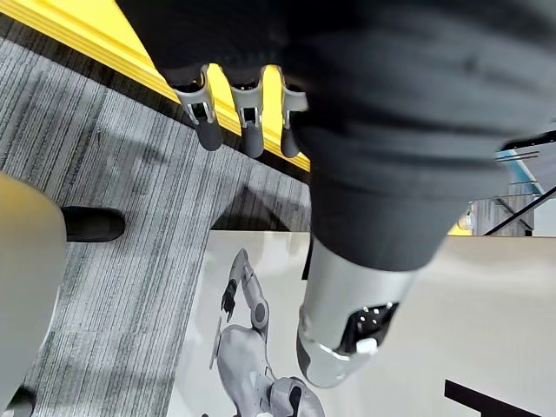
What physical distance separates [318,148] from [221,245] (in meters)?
0.55

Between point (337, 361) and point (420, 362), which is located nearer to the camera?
point (337, 361)

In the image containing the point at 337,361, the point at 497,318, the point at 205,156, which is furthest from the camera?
the point at 205,156

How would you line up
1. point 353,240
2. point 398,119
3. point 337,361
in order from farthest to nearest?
point 337,361, point 353,240, point 398,119

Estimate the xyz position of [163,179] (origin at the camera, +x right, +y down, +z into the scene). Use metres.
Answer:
(-0.280, -0.083, 0.602)

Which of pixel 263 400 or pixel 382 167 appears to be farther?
pixel 263 400

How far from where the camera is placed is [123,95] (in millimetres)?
568

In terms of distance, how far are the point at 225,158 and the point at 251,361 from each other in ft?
1.61

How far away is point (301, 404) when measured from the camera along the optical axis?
0.30 meters

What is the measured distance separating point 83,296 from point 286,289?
40.3 cm

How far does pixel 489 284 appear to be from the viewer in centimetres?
19.9

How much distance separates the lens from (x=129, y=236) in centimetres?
54.5

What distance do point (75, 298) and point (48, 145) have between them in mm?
292

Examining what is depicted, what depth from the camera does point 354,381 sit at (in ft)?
0.85

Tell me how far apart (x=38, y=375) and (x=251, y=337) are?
0.39 m

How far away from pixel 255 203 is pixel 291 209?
0.13 metres

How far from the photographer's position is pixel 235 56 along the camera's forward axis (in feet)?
0.22

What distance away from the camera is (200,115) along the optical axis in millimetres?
141

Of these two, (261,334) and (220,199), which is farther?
(220,199)

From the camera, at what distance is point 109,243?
52.4cm

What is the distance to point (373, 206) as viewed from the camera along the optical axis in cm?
6.3

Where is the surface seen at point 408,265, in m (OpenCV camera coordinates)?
(0.033, 0.014, 0.071)

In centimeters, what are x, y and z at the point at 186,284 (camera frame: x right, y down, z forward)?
(-22.9, 16.0, 60.4)
